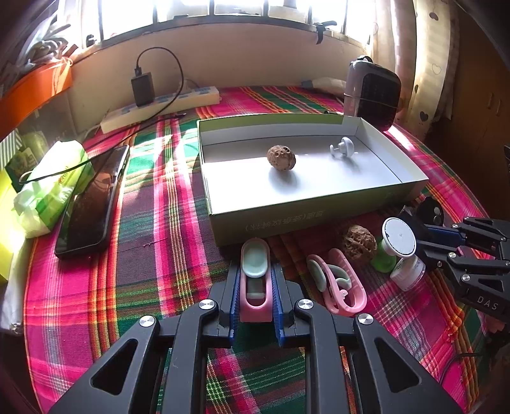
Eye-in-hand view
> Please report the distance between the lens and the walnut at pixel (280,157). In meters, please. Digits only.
0.179
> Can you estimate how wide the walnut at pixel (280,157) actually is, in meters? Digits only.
0.028
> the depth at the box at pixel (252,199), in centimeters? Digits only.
17.0
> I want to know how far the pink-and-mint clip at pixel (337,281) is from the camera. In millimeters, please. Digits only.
111
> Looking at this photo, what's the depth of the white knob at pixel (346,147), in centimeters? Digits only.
20.9
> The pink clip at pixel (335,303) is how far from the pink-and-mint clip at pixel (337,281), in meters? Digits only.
0.015
